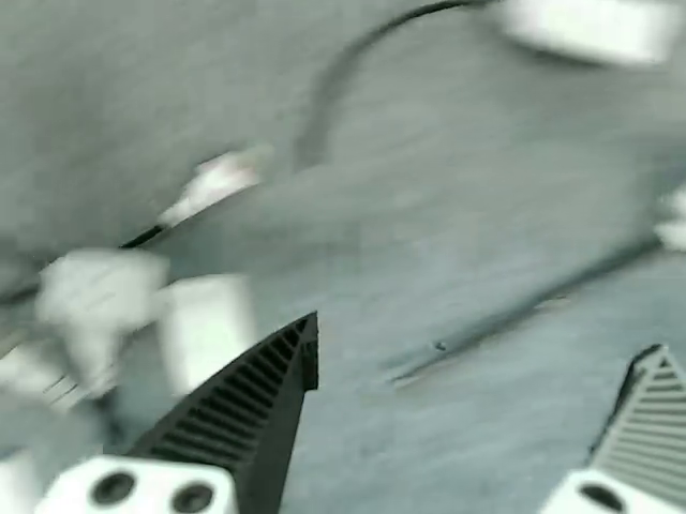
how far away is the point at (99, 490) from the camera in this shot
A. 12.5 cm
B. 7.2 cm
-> B
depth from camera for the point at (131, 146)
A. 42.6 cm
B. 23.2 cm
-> B
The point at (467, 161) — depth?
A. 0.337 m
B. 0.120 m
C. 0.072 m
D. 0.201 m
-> D
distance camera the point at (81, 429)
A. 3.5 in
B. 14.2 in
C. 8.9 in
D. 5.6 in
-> C
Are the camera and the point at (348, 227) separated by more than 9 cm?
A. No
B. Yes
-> B
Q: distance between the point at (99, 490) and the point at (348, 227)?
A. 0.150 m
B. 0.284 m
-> A
